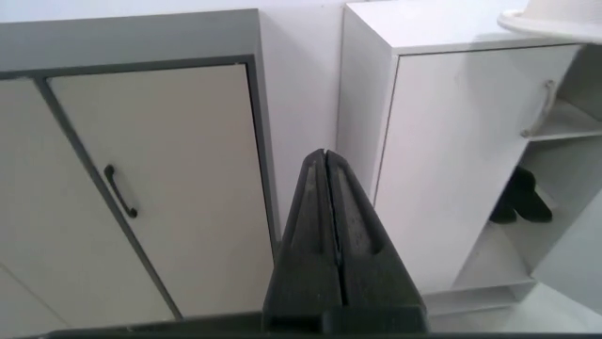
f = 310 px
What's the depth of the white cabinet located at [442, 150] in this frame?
0.451 m
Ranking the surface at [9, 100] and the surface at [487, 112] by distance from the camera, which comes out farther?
the surface at [487, 112]
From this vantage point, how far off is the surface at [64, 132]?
0.372 m
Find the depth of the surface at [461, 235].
0.591 m
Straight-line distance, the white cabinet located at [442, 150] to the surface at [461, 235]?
0.233 m
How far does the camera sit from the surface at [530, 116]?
0.429 m
